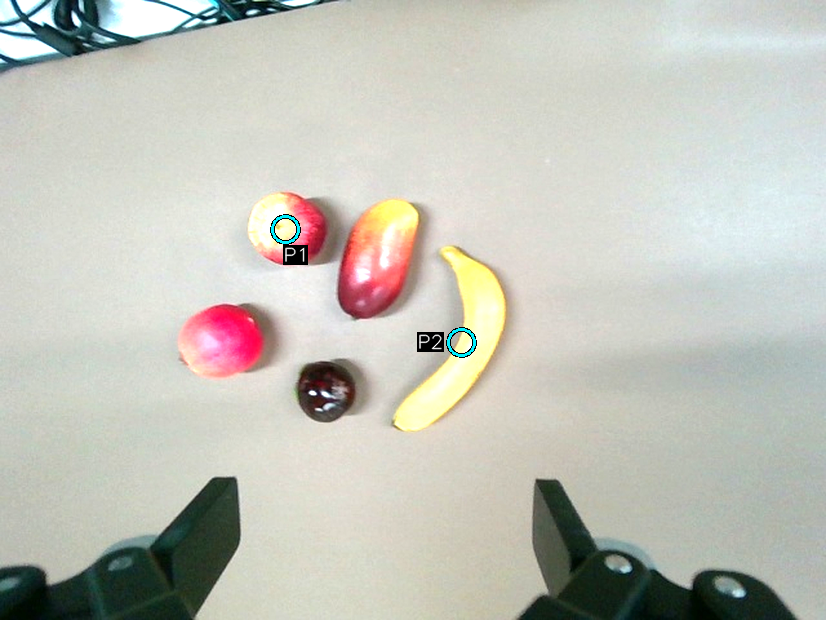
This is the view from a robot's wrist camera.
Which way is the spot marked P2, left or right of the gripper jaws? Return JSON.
{"answer": "right"}
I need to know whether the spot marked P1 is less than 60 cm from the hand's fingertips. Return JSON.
{"answer": true}
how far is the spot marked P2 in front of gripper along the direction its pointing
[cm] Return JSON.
{"answer_cm": 31.9}
